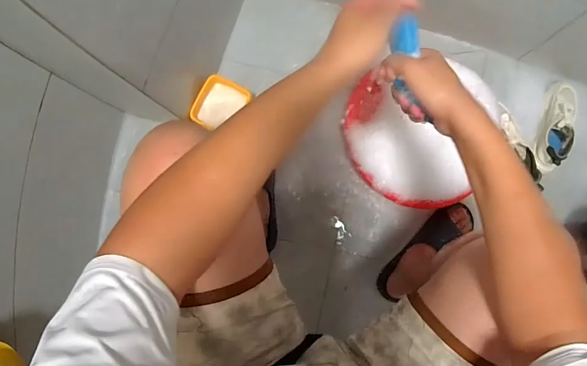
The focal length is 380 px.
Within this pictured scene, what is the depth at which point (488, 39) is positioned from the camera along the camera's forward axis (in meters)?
0.883

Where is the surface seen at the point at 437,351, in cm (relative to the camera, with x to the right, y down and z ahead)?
(16.8, 21.7, 42.3)

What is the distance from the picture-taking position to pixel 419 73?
0.384 m

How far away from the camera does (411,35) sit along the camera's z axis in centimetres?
40.2

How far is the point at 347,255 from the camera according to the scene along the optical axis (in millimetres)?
895

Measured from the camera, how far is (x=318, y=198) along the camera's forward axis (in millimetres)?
920

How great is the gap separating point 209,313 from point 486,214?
318mm

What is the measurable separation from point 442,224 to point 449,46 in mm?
500

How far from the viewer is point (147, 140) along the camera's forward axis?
0.437 meters

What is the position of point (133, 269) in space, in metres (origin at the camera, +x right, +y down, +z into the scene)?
(-0.135, 0.072, 0.293)

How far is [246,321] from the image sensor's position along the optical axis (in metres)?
0.451

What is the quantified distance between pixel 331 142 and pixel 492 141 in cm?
60.5

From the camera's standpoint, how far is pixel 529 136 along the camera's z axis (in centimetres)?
88.9

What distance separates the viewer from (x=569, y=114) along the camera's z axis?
783 millimetres

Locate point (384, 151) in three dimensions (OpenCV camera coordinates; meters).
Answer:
(0.191, -0.065, 0.786)

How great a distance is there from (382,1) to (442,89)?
0.406 ft

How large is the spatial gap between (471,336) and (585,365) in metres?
0.165
